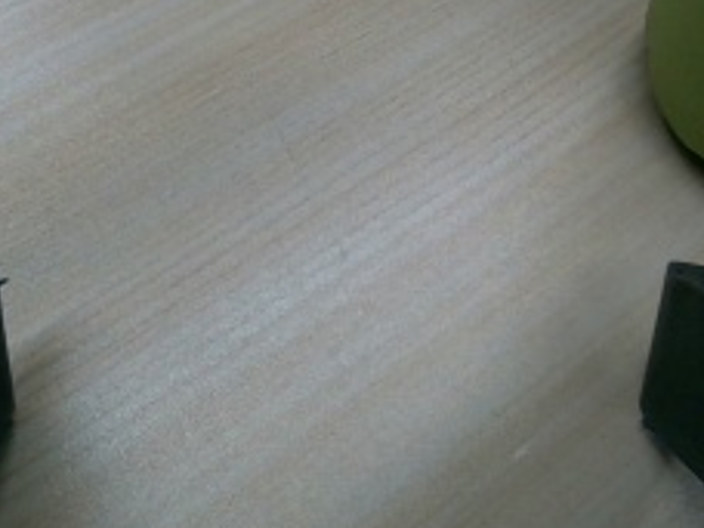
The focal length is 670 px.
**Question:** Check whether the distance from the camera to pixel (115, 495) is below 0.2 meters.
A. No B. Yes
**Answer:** B

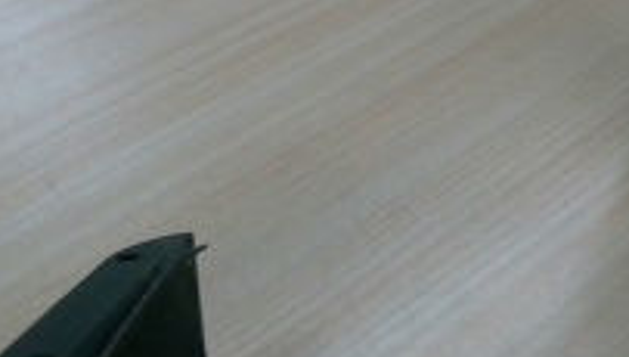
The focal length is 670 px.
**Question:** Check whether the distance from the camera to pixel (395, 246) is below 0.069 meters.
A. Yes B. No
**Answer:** B

